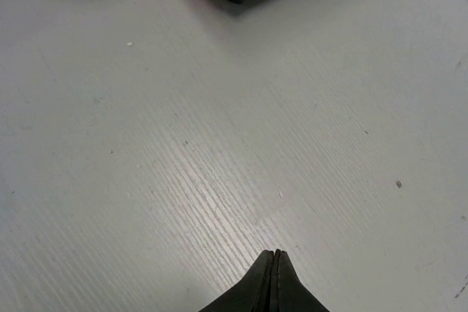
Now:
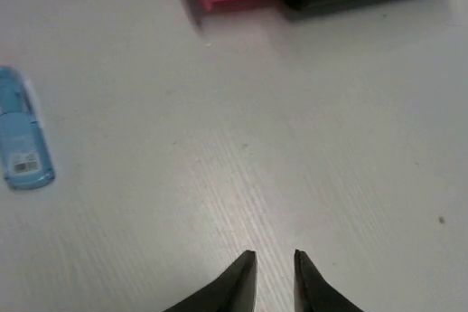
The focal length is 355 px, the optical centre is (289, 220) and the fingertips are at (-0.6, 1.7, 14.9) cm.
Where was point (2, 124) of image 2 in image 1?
out of view
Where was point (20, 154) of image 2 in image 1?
out of view
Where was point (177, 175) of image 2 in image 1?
[122, 186]
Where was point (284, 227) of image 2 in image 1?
[240, 219]
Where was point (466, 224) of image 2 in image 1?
[424, 185]
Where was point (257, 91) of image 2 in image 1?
[191, 85]
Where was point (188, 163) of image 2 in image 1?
[130, 171]
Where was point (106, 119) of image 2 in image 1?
[32, 139]
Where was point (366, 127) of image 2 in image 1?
[308, 103]
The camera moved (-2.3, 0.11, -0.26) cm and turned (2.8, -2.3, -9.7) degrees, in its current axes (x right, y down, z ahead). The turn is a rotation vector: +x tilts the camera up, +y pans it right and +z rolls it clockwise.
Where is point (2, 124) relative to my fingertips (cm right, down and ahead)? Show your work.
Match in image 1: out of view, so can't triangulate
Estimated depth ≈ 22.7 cm
Right of the camera ≈ -18.6 cm
Down from the camera ≈ -6.2 cm
From the fingertips = (right, down, depth) - fingertips = (-18.6, -6.2, 22.7) - (-0.6, 1.7, 14.9) = (-18.0, -7.9, 7.8) cm
Would the fingertips close on that exact spot? no
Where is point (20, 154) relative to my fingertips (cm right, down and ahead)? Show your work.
Match in image 1: out of view, so can't triangulate
Estimated depth ≈ 22.6 cm
Right of the camera ≈ -17.4 cm
Down from the camera ≈ -4.2 cm
From the fingertips = (right, down, depth) - fingertips = (-17.4, -4.2, 22.6) - (-0.6, 1.7, 14.9) = (-16.8, -5.9, 7.7) cm
Would the fingertips close on that exact spot? no
